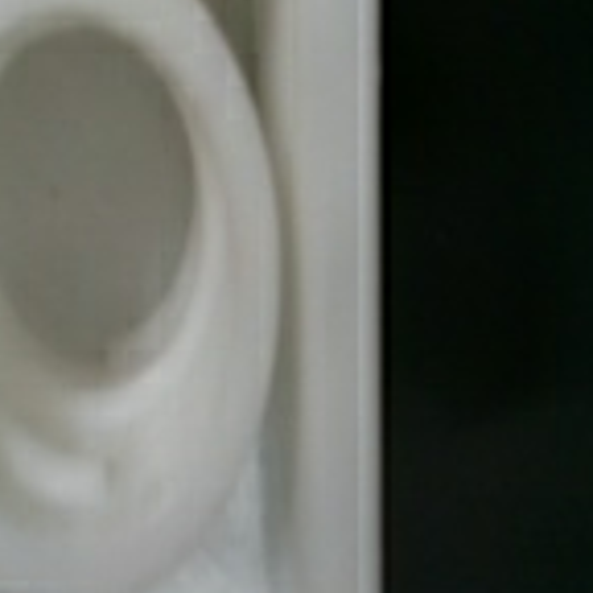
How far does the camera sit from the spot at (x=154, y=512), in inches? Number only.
2.5
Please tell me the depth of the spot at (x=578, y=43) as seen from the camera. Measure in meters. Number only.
0.092
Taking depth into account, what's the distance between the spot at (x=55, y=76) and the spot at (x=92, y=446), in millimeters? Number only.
25
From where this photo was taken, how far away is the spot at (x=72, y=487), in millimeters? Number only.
64
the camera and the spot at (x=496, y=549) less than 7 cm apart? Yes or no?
no
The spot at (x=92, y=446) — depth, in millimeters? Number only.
69
